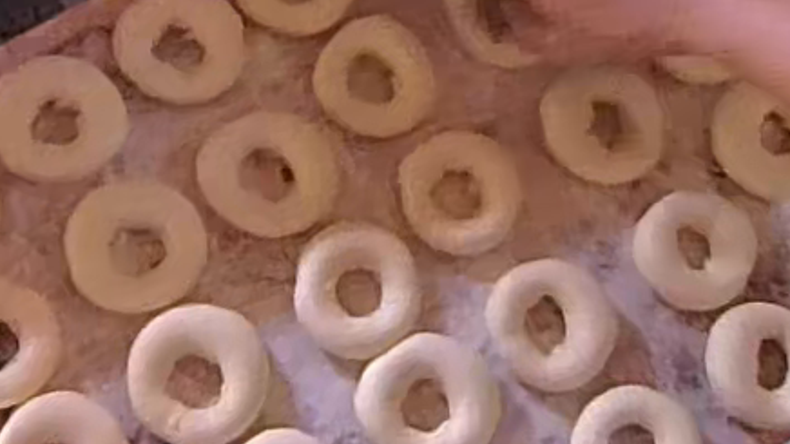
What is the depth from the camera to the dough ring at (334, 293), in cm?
60.0
